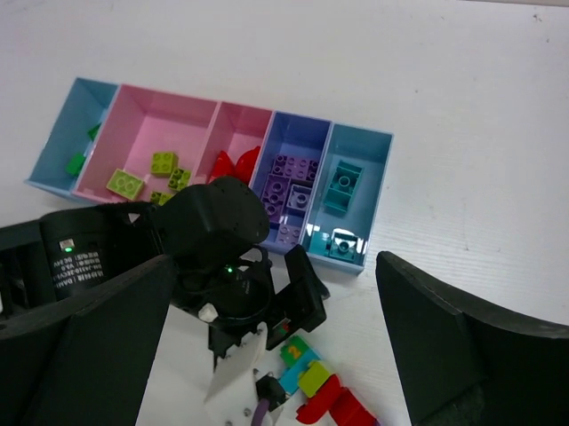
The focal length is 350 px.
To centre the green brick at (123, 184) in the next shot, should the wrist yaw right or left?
left

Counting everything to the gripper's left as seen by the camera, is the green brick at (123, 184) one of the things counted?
yes

